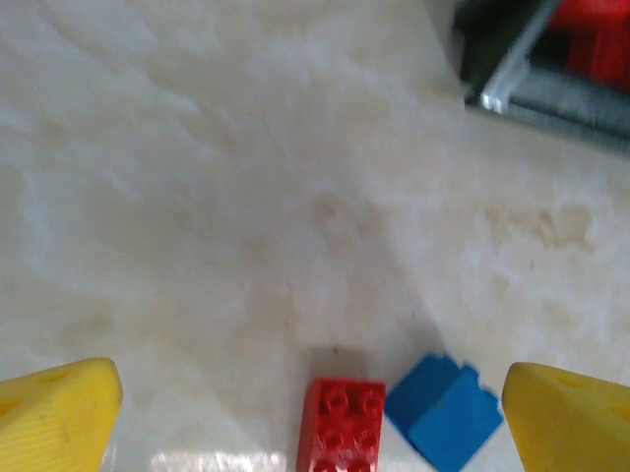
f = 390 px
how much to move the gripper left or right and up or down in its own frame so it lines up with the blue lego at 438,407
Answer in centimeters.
Go 5.5 cm to the right and 6.6 cm down.
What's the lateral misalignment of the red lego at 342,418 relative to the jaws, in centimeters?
Maybe 1.3 cm to the right.
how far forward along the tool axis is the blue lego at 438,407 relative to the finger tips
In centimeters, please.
4.8 cm from the fingertips.
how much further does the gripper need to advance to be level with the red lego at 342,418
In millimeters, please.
45 mm ahead.
